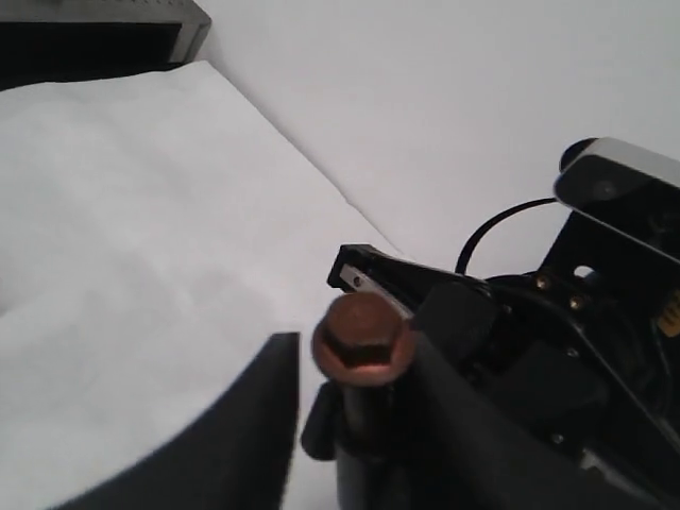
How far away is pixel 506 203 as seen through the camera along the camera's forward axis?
657 mm

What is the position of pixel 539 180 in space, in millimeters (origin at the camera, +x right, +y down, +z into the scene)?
(236, -62, 628)

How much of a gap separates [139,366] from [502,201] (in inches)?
17.91

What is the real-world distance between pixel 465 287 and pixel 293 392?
4.38 inches

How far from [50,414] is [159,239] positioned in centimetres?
19.6

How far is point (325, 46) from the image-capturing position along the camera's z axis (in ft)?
2.305

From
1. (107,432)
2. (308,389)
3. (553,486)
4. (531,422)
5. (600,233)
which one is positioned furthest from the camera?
(308,389)

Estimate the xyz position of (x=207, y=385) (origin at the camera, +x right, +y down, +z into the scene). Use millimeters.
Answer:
(-117, 134, 462)

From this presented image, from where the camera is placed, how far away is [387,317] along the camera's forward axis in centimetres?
9.7

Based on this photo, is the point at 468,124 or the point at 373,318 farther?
the point at 468,124

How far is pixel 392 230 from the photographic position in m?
0.751

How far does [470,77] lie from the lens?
62.6 cm

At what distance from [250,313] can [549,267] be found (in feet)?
1.192

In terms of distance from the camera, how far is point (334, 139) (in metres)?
0.747

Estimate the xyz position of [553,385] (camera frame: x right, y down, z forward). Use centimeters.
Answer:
(7.2, 5.2, 18.0)

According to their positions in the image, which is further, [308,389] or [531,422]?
[308,389]

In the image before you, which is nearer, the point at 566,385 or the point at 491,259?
the point at 566,385

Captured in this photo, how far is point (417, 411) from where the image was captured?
0.095 m

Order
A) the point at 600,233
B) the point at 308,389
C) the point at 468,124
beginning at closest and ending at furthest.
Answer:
the point at 600,233 → the point at 308,389 → the point at 468,124

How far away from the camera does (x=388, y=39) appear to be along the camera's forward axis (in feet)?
2.158

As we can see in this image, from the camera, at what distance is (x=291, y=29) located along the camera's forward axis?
718mm

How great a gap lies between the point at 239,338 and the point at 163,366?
0.270ft

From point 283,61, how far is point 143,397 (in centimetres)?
49.8
